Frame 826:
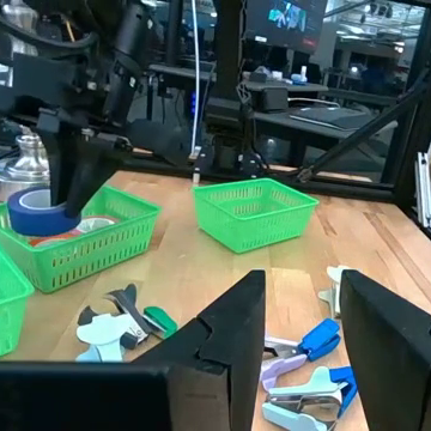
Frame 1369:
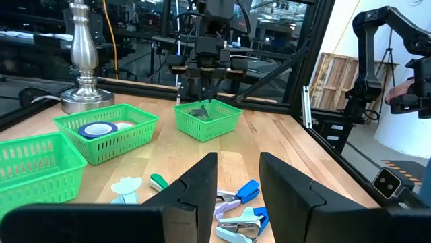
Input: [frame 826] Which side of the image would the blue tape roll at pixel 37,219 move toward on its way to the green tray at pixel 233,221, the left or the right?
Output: right
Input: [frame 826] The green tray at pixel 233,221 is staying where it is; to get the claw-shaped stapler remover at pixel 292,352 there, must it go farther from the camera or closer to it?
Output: farther
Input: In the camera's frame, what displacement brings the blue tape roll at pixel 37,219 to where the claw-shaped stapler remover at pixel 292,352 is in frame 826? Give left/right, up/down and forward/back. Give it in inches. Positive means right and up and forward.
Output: (+9.2, -4.5, -0.9)
